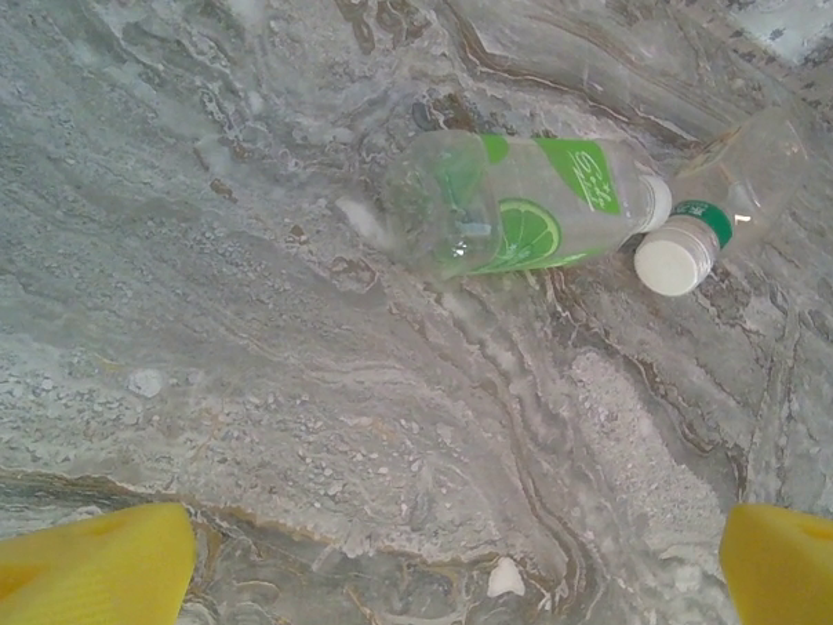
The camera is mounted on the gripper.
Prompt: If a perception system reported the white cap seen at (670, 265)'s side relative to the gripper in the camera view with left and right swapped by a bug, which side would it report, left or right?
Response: Left

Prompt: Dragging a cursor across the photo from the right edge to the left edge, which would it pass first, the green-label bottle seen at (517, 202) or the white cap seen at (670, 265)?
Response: The white cap

